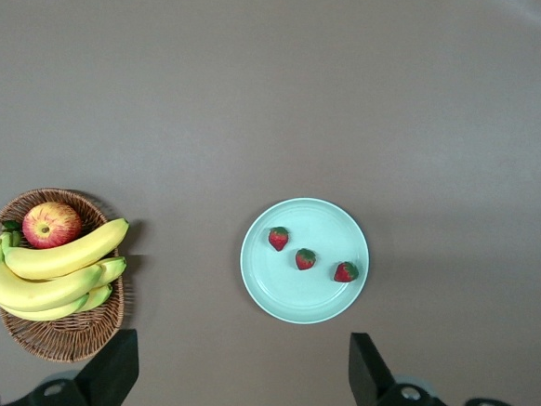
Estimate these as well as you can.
the strawberry at (279, 235) lateral displacement: Right 2.9 cm.
end effector to the strawberry at (279, 235) axial: 38.8 cm.
the pale mint-green plate at (299, 296) side relative to gripper (left/right): Right.
